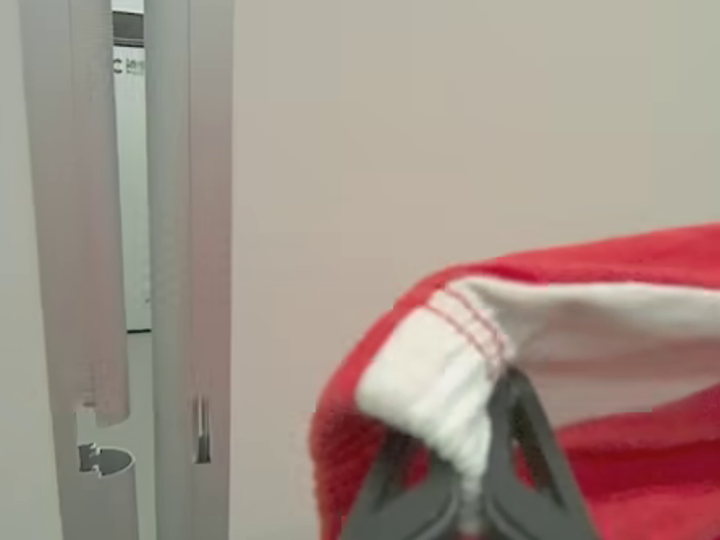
Depth of pixel x=397, y=265 from the viewer?
=> around 402 mm
Camera distance of the grey metal post at x=81, y=309?
=> around 363 mm
Could you estimate how far pixel x=419, y=71 is from the camera?
=> around 384 mm
